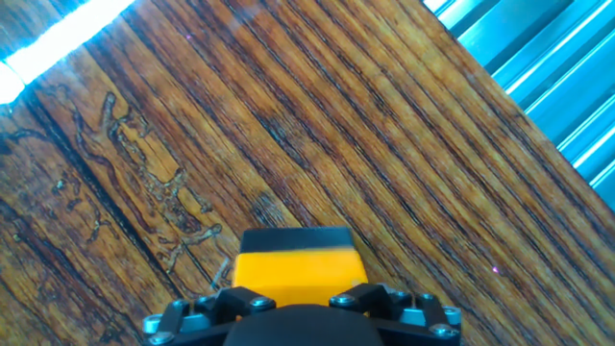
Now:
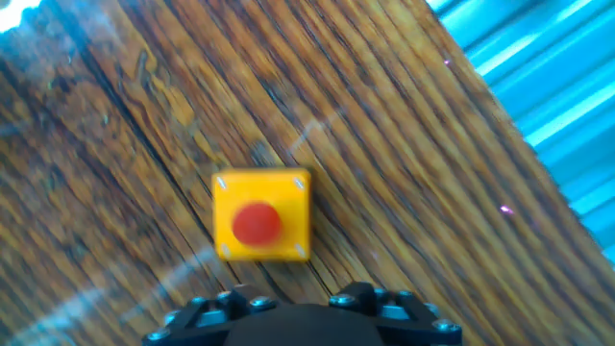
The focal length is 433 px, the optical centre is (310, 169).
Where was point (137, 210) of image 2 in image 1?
[101, 303]
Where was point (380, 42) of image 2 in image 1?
[393, 66]
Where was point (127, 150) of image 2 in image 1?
[87, 222]
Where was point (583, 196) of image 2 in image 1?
out of view
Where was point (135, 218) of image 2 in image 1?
[100, 316]
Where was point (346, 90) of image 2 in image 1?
[362, 122]
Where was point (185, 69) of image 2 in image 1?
[165, 112]
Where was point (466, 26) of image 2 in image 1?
[487, 43]
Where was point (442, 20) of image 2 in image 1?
[458, 39]
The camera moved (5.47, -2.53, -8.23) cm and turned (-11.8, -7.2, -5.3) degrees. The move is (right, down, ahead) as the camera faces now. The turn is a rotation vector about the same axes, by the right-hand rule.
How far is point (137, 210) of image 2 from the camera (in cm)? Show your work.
In image 1: (101, 303)
Lens distortion: small
With the camera's turn undone = (101, 303) rotated by (11.8, 7.2, 5.3) degrees = (164, 190)
Disparity in x = 164 - 137 = 27 px
Pixels from centre = 164 - 310 = -146 px
Depth = (focal length · move right - pixels from centre · move ahead) / disparity = (433 · 5.47 - (-146) · (-8.23)) / 27 = (2368.51 - 1201.58) / 27 = 1166.93 / 27 = 43.2 cm
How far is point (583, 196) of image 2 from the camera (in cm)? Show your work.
In image 1: out of view, so can't triangulate
Estimated depth ≈ 39.3 cm
